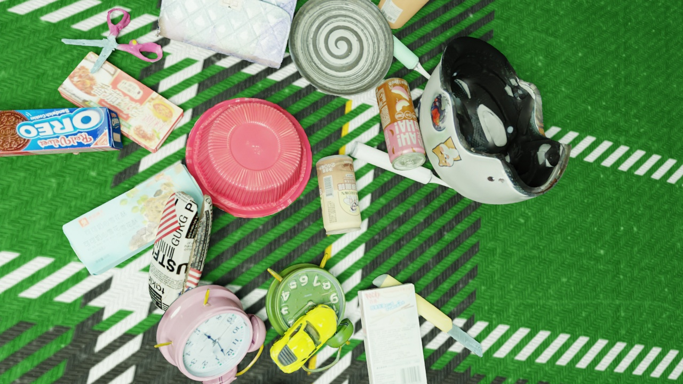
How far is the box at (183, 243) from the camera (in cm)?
65.1
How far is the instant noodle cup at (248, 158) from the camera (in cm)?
72.8
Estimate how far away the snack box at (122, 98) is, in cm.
70.5
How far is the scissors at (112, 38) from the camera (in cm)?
71.0
